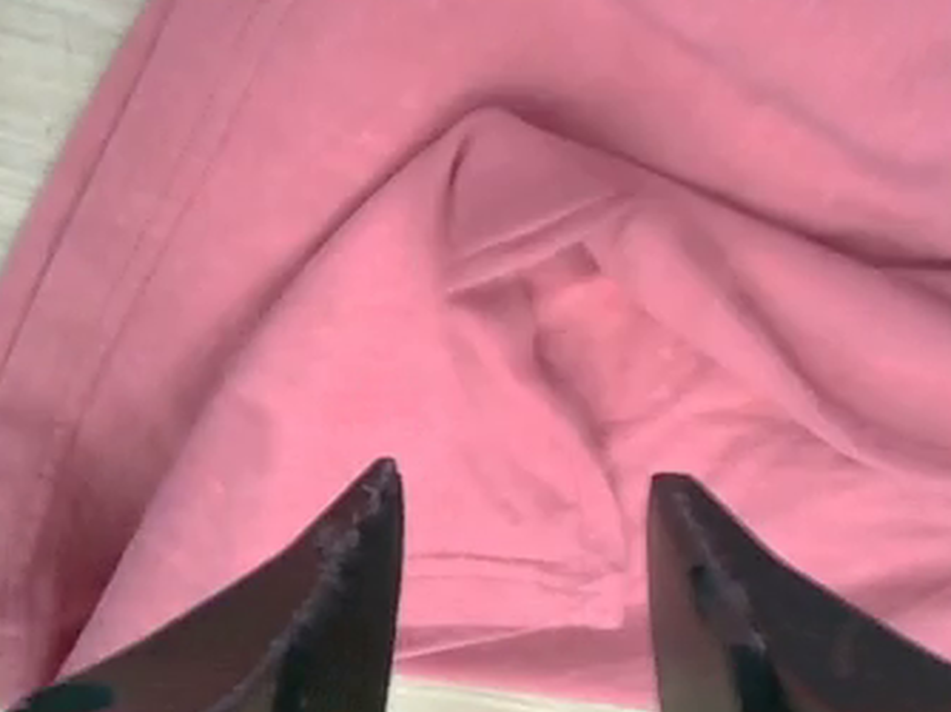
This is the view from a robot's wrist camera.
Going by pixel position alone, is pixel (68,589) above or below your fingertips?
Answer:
Below.
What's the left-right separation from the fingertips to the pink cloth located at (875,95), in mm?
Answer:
76 millimeters to the right.
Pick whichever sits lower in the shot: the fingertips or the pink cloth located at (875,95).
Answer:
The fingertips.
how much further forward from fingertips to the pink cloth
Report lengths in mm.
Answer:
Approx. 122 millimeters.
